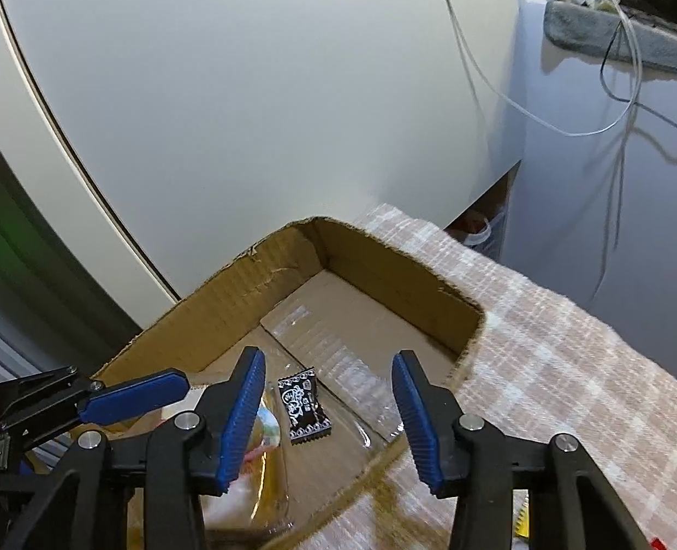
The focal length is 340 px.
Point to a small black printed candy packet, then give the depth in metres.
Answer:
(304, 406), 0.209 metres

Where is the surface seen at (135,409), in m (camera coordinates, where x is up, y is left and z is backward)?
(-0.066, 0.097, -0.131)

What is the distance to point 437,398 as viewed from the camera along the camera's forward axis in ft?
0.289

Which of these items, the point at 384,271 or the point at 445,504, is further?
the point at 384,271

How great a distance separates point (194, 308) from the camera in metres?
0.236

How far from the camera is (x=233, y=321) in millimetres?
260

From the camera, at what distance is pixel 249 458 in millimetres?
158

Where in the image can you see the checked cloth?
[569, 364]

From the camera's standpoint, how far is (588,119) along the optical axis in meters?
0.400

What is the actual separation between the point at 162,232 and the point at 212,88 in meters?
0.114

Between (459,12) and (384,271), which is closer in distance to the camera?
(384,271)

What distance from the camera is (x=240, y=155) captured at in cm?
24.3

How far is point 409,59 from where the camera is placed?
294 millimetres

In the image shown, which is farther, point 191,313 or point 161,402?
point 191,313

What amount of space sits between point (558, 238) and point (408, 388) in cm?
68.9

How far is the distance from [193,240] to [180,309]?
58 mm

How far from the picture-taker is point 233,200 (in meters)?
0.259

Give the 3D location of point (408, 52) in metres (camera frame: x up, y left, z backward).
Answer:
(0.230, -0.075, -0.288)

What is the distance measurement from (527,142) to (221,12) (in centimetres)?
58.7
